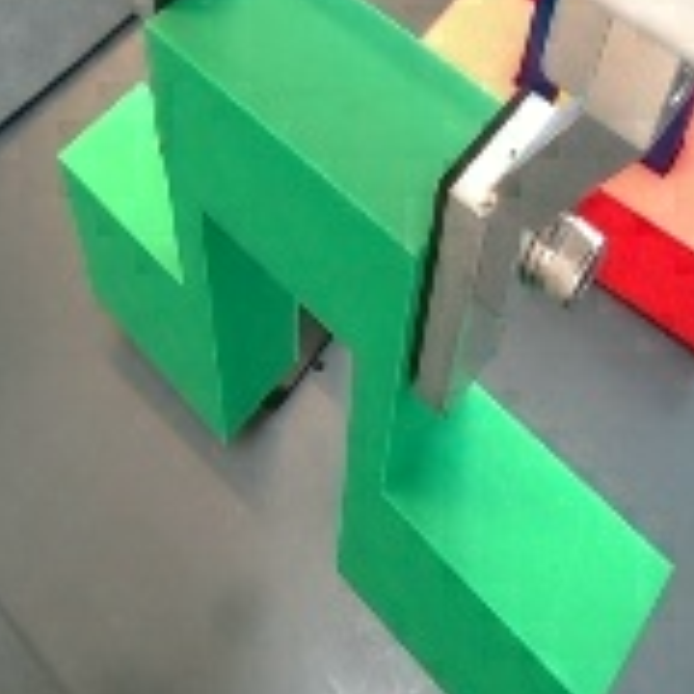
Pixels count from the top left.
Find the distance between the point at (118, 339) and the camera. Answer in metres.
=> 0.455 metres.
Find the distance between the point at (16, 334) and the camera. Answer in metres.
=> 0.451 metres.
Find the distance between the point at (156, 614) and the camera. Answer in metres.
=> 0.378 metres.
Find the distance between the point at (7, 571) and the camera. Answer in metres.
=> 0.381 metres.
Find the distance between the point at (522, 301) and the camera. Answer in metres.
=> 0.491 metres.
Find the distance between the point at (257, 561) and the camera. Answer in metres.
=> 0.396 metres.
